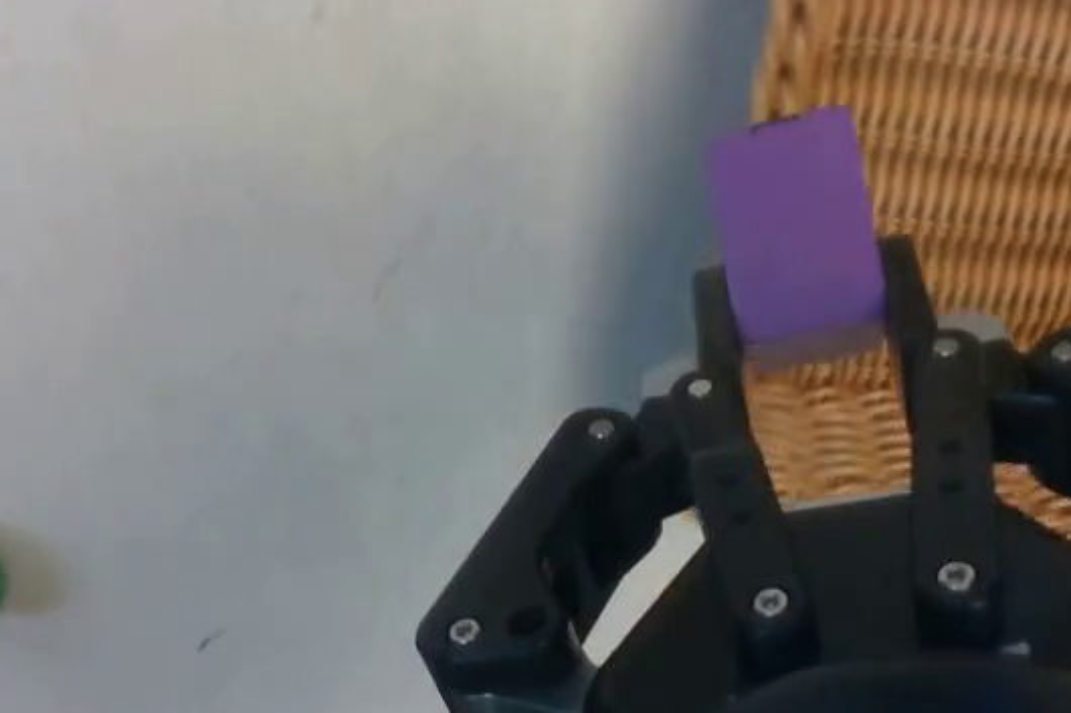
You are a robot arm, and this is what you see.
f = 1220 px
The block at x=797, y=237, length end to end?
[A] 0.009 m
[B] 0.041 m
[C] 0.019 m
B

